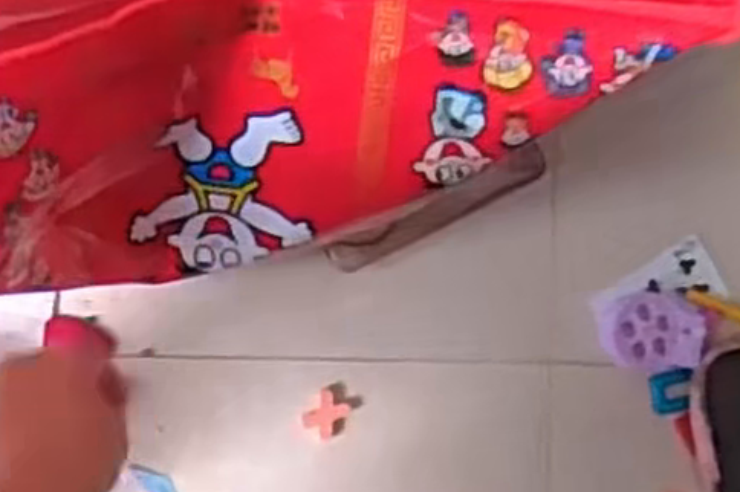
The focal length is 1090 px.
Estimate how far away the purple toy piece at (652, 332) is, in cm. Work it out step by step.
Endpoints: (598, 332), (709, 332)
Physical span ≈ 7.6 cm
Span in pixels = 709 - 598 = 111 px
Depth = focal length · physical span / span in pixels = 1090 · 7.6 / 111 = 74.6 cm
